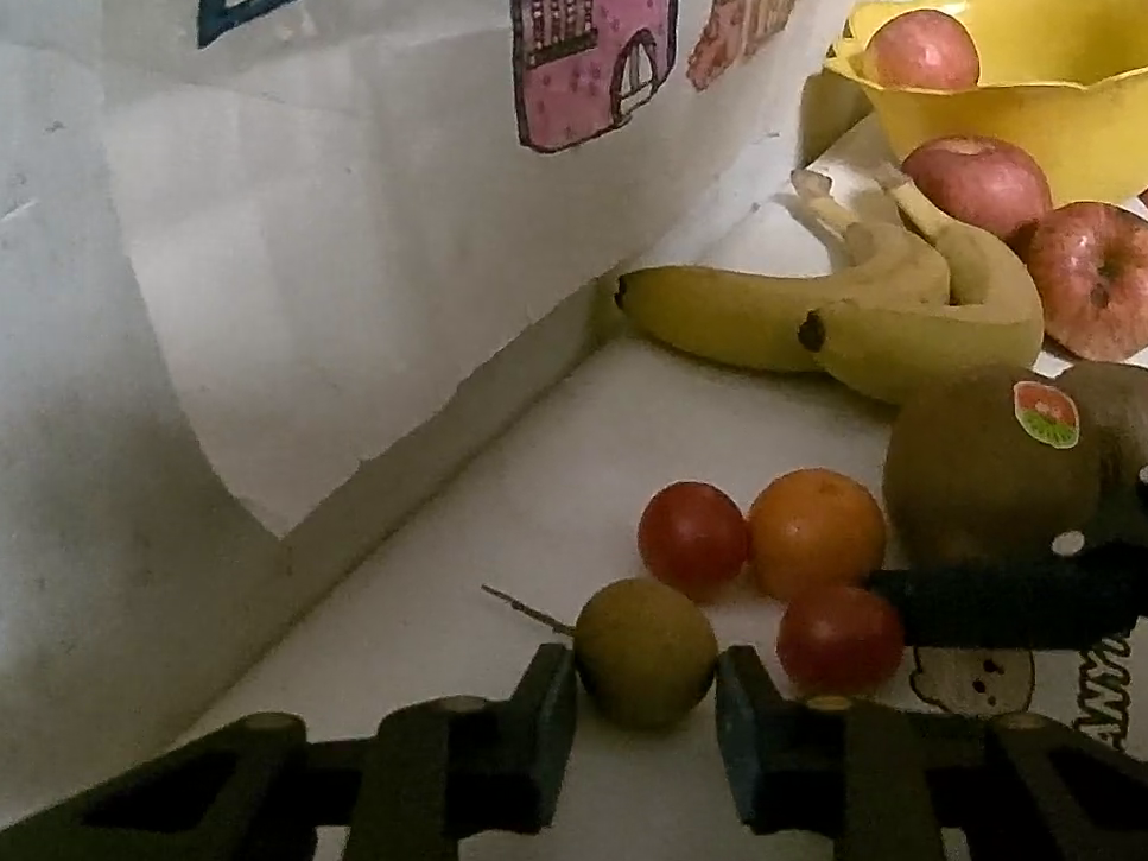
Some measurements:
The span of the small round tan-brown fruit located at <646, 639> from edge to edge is 2.8 cm.
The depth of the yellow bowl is 43.9 cm.
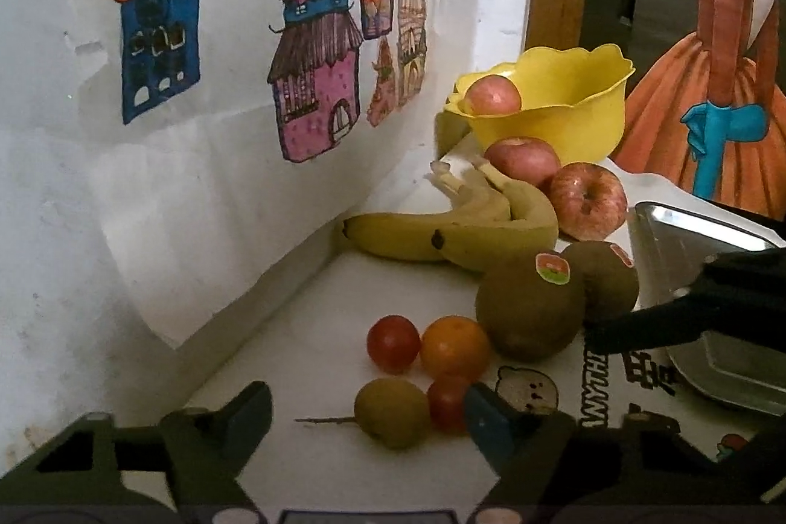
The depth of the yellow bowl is 34.9 cm.
